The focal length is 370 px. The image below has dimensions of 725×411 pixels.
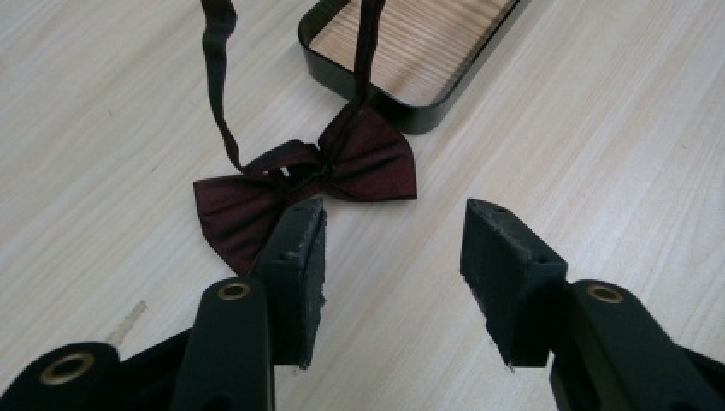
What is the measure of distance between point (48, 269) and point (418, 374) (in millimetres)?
210

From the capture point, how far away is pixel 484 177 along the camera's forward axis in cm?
21.5

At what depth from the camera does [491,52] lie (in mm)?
235

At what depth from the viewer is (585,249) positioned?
0.20 meters

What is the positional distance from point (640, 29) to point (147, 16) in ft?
1.11

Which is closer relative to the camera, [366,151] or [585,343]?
[585,343]

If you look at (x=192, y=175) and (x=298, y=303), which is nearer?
(x=298, y=303)

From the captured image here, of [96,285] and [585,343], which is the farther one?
[96,285]

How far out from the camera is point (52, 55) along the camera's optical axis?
0.25 m

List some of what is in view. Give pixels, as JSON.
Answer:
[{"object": "dark maroon bow tie", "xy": [305, 184]}]

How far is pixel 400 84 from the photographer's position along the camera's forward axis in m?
0.23

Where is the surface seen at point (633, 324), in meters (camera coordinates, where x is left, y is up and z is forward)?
(-0.045, -0.020, 0.061)

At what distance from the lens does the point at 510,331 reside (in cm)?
7.7

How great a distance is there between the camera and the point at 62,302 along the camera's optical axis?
20.1cm

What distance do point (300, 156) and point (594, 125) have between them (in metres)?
0.18

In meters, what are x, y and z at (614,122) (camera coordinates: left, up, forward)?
(-0.153, 0.051, 0.223)

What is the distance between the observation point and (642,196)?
20.8 cm

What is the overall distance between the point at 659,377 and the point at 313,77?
225 mm
